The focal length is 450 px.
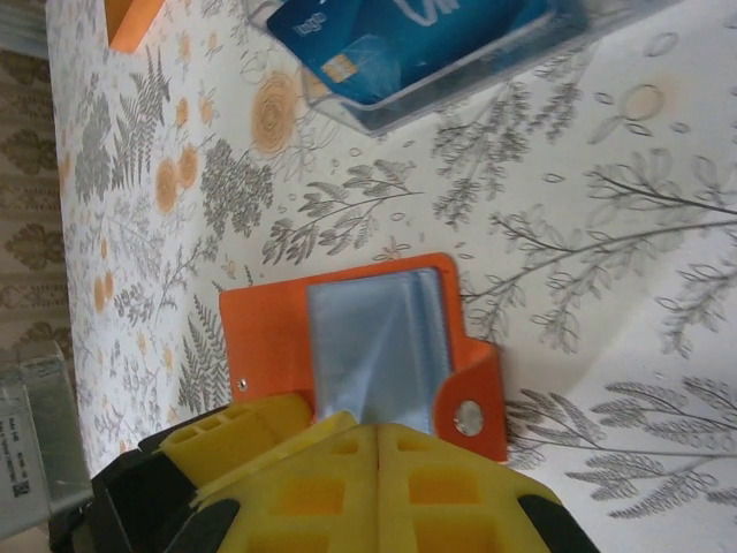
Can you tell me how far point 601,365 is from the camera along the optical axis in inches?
4.84

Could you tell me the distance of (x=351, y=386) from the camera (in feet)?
0.60

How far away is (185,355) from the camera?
32.2 cm

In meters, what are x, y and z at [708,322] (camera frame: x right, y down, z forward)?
(0.080, 0.011, 0.106)

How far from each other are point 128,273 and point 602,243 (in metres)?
0.40

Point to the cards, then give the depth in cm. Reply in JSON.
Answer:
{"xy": [403, 39], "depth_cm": 13.7}

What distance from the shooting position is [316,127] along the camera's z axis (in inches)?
8.16

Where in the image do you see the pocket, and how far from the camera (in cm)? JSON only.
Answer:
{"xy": [374, 347], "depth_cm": 17.2}

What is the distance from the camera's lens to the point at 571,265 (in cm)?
12.8

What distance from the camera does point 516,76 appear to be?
0.451 feet

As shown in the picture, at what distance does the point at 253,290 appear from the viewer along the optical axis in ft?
0.79

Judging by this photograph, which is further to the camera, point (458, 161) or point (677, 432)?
point (458, 161)

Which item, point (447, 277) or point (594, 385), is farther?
point (447, 277)

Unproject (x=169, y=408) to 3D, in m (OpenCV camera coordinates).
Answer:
(-0.157, 0.103, 0.347)

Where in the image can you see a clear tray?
[495, 78]

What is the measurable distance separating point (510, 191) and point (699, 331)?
2.47 inches

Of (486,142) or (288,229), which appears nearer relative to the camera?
(486,142)

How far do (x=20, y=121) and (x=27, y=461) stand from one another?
738mm

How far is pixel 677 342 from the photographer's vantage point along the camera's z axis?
110 millimetres

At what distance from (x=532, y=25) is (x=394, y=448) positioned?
0.12 metres
